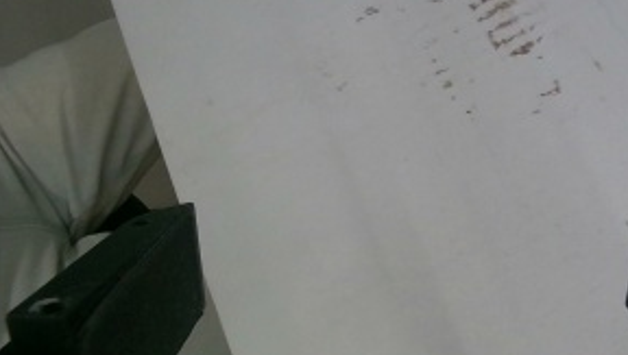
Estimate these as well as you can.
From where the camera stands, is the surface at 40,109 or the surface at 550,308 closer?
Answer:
surface at 550,308
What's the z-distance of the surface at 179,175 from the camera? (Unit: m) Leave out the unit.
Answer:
0.312
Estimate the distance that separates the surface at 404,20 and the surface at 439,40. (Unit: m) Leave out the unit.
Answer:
0.027
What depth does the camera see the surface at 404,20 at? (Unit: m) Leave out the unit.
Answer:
0.314
